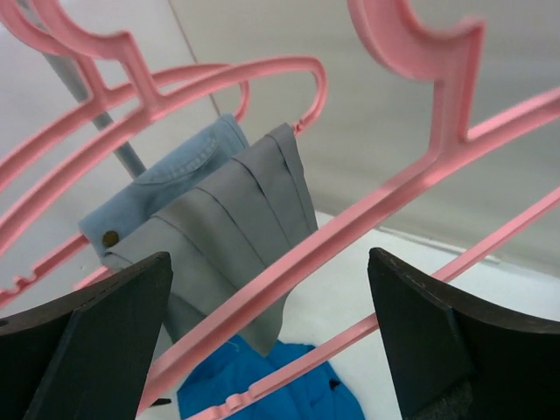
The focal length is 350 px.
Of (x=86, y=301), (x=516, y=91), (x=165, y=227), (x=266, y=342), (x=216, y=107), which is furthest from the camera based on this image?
(x=216, y=107)

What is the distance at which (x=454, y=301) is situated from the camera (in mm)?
85

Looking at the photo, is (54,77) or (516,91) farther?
(54,77)

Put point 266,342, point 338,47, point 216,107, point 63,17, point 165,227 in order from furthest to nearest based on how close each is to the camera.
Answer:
point 216,107
point 338,47
point 266,342
point 165,227
point 63,17

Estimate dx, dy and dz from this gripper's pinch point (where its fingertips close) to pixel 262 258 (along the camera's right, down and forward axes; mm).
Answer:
(-16, 30, 220)

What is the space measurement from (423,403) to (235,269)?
27.3cm

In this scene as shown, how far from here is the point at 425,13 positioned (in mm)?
432

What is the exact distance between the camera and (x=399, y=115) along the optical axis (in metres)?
0.563

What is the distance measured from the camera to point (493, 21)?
0.396 metres

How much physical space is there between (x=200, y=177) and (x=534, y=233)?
1.806 feet

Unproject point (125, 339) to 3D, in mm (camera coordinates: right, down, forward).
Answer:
(-47, 38, 104)

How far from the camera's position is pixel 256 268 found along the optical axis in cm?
36.8

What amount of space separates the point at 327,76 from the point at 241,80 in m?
0.322

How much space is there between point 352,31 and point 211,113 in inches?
16.41

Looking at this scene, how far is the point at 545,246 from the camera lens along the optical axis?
1.900ft

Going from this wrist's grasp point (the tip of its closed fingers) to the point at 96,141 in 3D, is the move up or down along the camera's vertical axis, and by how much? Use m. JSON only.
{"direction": "up", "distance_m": 0.071}

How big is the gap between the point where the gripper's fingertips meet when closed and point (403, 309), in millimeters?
62

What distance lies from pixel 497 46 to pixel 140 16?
22.91 inches

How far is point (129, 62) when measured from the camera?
0.248m

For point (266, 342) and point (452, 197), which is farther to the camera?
point (452, 197)

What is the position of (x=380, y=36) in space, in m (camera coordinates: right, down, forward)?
(0.033, -0.058, 0.114)

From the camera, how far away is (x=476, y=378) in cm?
6.5

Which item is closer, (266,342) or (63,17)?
(63,17)

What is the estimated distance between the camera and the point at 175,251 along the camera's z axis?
0.311 m

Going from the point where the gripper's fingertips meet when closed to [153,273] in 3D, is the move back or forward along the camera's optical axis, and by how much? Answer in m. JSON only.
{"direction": "back", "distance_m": 0.023}

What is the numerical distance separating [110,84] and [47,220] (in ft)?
0.875

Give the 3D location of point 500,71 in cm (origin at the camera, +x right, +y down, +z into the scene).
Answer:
(27.4, -17.7, 42.9)
